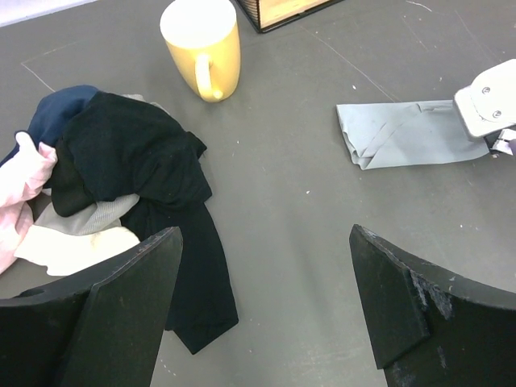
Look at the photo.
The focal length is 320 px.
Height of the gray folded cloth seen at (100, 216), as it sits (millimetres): 45
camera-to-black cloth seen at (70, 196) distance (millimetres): 316
